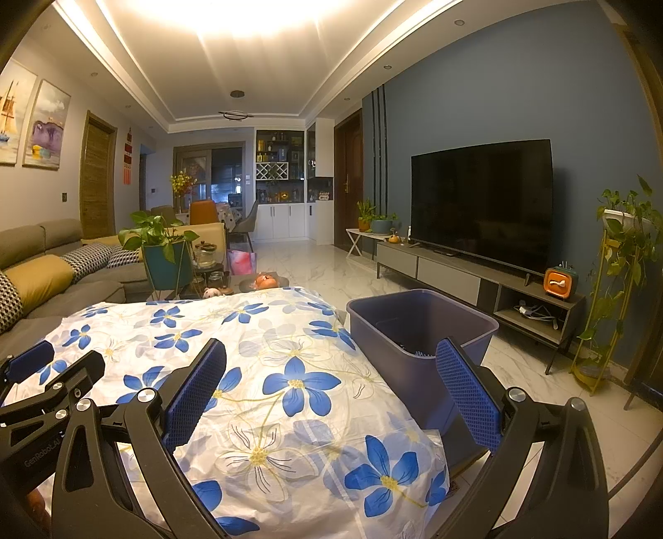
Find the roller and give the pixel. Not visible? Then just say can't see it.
can't see it
how far is it the pale marble floor at 332,270 to the spot at pixel 366,144
Give it in m. Not visible? Then just say can't see it.
Approximately 1.90m.
